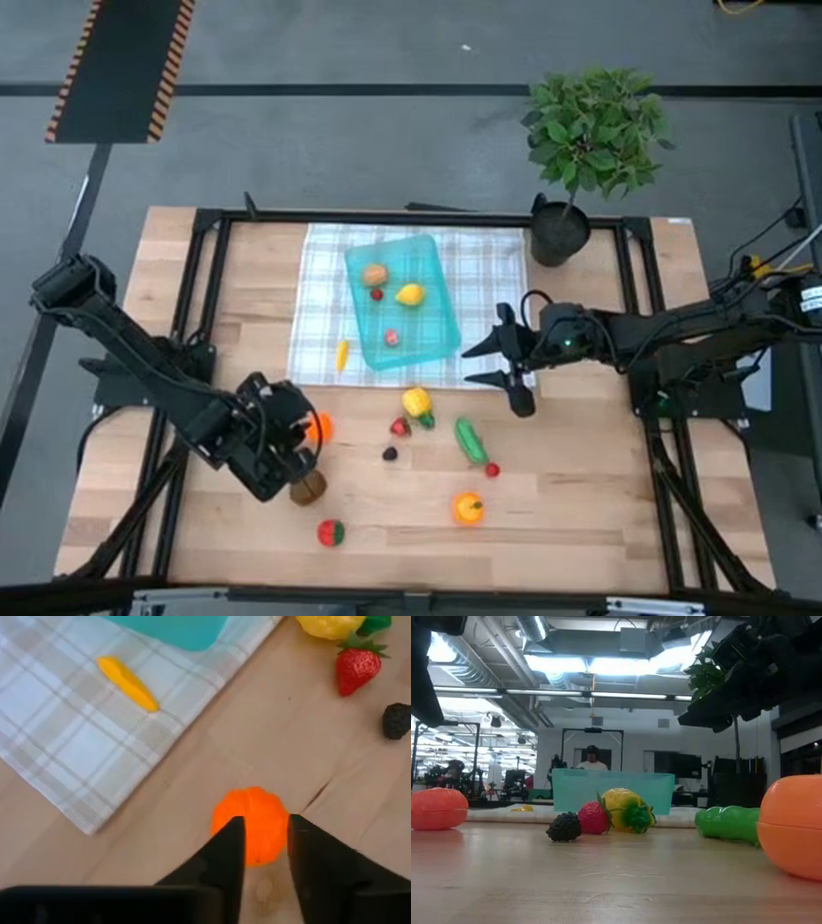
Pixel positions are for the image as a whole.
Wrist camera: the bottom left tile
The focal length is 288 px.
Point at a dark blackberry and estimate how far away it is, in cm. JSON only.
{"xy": [401, 720], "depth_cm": 20.9}
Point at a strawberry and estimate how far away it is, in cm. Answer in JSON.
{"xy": [356, 666], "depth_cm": 21.3}
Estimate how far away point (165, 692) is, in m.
0.22
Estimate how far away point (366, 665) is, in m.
0.21
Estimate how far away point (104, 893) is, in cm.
3.5
